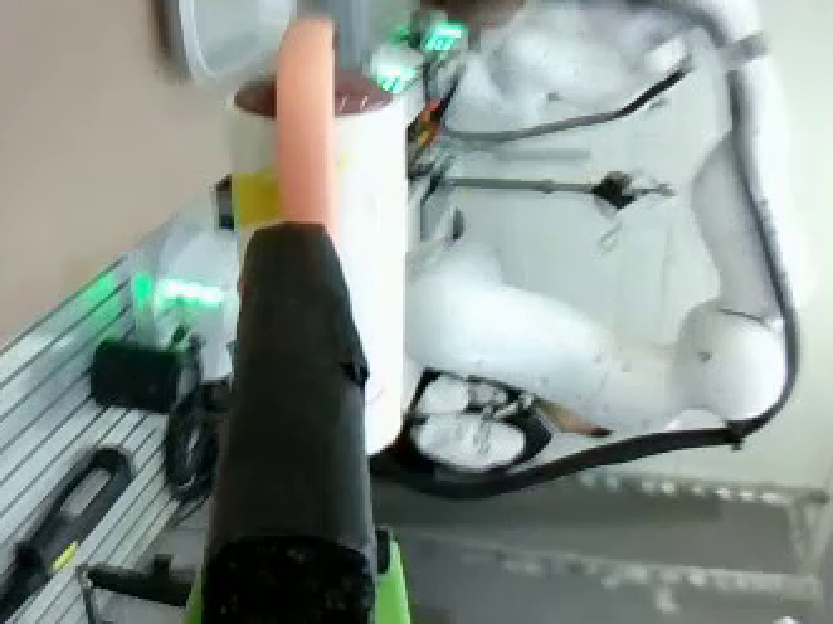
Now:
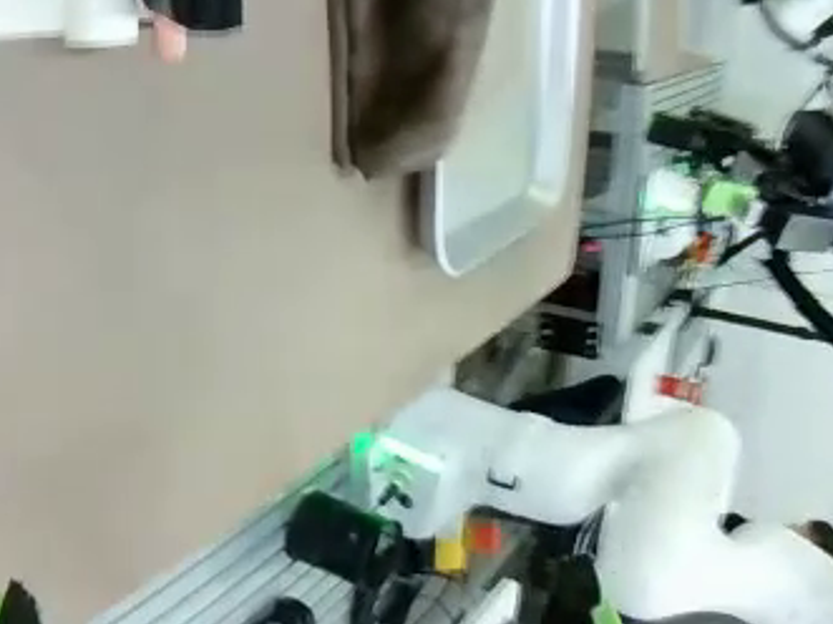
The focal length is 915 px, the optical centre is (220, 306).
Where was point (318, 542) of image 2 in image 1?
[123, 384]
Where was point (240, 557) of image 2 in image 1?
[51, 403]
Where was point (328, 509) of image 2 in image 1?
[125, 352]
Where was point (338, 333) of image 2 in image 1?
[111, 130]
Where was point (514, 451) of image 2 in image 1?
hidden
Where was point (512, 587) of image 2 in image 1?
hidden
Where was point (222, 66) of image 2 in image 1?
out of view
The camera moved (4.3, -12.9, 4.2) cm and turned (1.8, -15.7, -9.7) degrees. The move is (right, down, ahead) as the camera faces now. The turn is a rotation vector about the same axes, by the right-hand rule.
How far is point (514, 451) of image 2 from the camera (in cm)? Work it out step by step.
Same point in image 1: hidden, so can't triangulate
Depth: about 94.6 cm
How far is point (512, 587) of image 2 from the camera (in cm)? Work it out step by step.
Same point in image 1: hidden, so can't triangulate
Depth: about 130.7 cm
